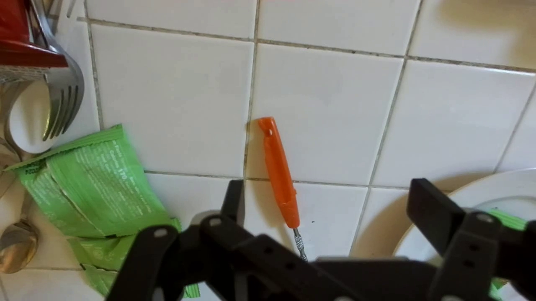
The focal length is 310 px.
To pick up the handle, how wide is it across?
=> 0.7 in
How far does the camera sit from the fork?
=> 8.4 in
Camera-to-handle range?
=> 9.8 in
